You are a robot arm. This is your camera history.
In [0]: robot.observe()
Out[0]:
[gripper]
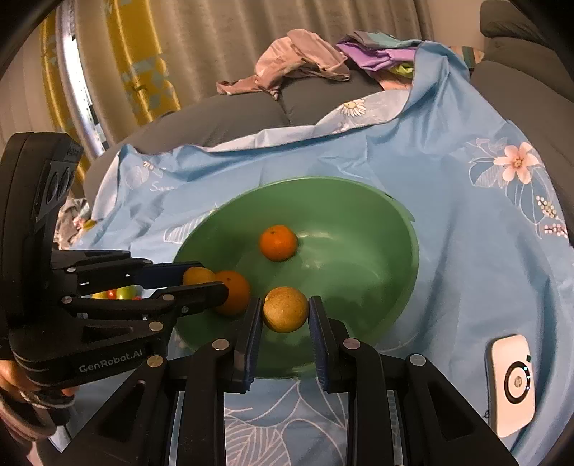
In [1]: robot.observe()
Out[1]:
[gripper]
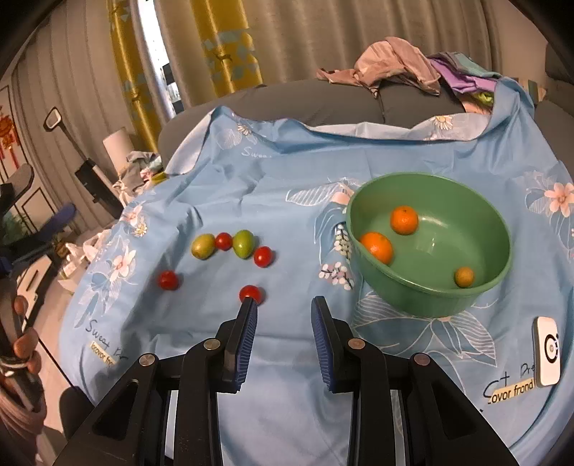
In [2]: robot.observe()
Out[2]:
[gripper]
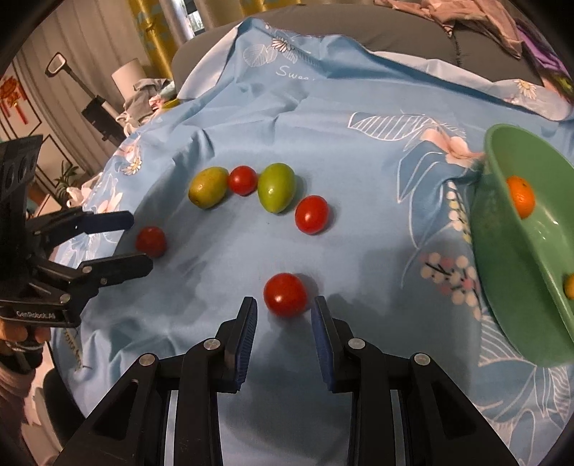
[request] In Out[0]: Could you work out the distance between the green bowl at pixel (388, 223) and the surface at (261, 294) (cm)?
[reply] Just about 14.5 cm.
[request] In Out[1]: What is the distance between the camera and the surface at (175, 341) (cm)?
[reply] About 20.7 cm from the camera.
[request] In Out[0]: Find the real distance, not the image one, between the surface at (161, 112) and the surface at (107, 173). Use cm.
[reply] I'd say 49.2 cm.
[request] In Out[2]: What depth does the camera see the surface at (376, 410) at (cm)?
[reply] Roughly 4.6 cm from the viewpoint.
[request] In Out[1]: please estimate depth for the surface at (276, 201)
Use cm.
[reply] Estimated at 37.6 cm.
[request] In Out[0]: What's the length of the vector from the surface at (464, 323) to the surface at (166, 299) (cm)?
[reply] About 24.8 cm apart.
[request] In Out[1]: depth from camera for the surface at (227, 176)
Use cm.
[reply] 51.6 cm or so.
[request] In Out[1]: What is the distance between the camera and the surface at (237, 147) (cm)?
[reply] Roughly 59.9 cm.
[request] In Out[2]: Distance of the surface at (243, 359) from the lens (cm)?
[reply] 7.8 cm, roughly.
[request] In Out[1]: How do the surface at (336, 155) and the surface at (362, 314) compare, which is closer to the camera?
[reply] Pretty sure it's the surface at (362, 314).
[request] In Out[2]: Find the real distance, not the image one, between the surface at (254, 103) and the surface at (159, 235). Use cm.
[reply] Close to 22.7 cm.
